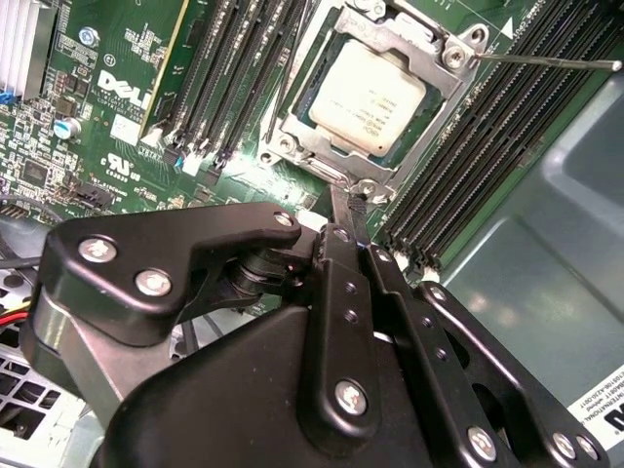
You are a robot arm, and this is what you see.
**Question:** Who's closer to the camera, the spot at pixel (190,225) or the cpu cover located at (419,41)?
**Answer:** Going with the spot at pixel (190,225).

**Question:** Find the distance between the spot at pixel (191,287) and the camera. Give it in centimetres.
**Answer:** It's 9.5 centimetres away.

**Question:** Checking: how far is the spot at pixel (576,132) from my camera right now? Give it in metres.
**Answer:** Roughly 0.181 metres.

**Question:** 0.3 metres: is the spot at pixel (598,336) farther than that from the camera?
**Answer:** Nope.

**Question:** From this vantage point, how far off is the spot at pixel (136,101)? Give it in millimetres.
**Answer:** It's roughly 182 millimetres from the lens.

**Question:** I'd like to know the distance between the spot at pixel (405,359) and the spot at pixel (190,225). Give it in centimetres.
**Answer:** 5.8 centimetres or so.

